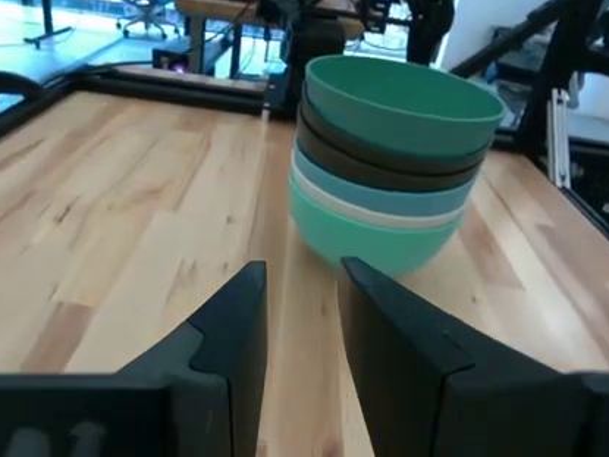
Still short of the teal-green bowl at (x=433, y=125) after the jaws advance 3 inches straight ahead?
(A) No
(B) Yes
B
Compared with the jaws, is the teal-green bowl at (x=433, y=125) on the left or the right?
(A) left
(B) right
B
Moving forward 6 inches along where it's aimed, does the hand stay short of the cyan bowl at (x=407, y=204)?
(A) Yes
(B) No
A
which way to nudge the arm for the cyan bowl at (x=407, y=204), left or right
(A) left
(B) right
B
